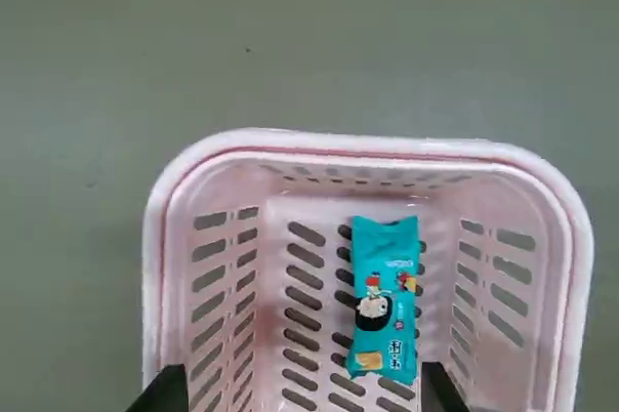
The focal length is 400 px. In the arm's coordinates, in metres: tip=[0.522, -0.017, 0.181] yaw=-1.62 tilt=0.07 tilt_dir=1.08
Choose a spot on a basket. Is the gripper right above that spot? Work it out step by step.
Basket: pixel (249, 298)
Where the gripper would land: (333, 274)
Offset right in the image ≈ -0.062 m
Offset up in the image ≈ -0.013 m
Image right, in the arm's axes = (cos(yaw), sin(yaw)) = (cos(-1.62), sin(-1.62)) = (-0.049, -0.999)
Image up, in the arm's axes = (-sin(yaw), cos(yaw)) = (0.999, -0.049)
Move = offset right * image right + offset up * image up = -0.062 * (-0.049, -0.999) + (-0.013) * (0.999, -0.049) = (-0.010, 0.063) m
Goal = tip + move = (0.522, -0.017) + (-0.010, 0.063) = (0.512, 0.046) m
Length of the move = sqrt((-0.010)^2 + 0.063^2) = 0.064 m
Lined up (within 0.02 m)? 0.064 >= 0.02, so no
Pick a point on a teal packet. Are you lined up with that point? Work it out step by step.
Teal packet: pixel (385, 249)
Where the gripper would land: (333, 274)
Offset right in the image ≈ 0.040 m
Offset up in the image ≈ 0.025 m
Image right, in the arm's axes = (cos(yaw), sin(yaw)) = (cos(-1.62), sin(-1.62)) = (-0.049, -0.999)
Image up, in the arm's axes = (-sin(yaw), cos(yaw)) = (0.999, -0.049)
Move = offset right * image right + offset up * image up = 0.040 * (-0.049, -0.999) + 0.025 * (0.999, -0.049) = (0.023, -0.041) m
Goal = tip + move = (0.522, -0.017) + (0.023, -0.041) = (0.545, -0.058) m
Length of the move = sqrt(0.023^2 + (-0.041)^2) = 0.047 m
Lined up (within 0.02 m)? 0.047 >= 0.02, so no
